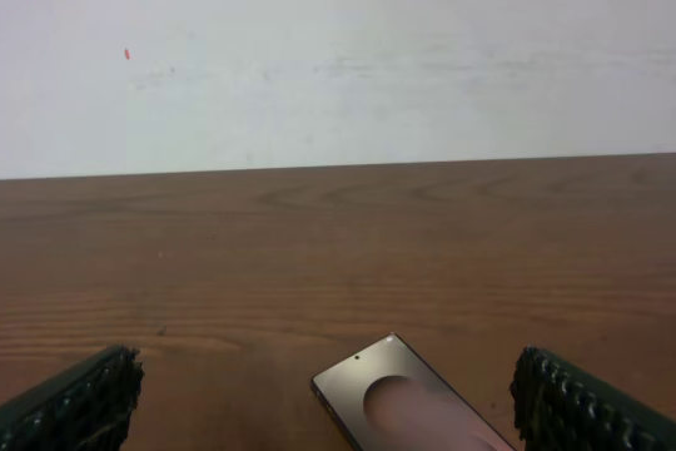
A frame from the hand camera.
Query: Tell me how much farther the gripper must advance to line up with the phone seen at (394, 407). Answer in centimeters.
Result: approx. 11.0 cm
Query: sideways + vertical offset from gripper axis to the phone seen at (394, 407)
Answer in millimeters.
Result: 42 mm right; 145 mm down
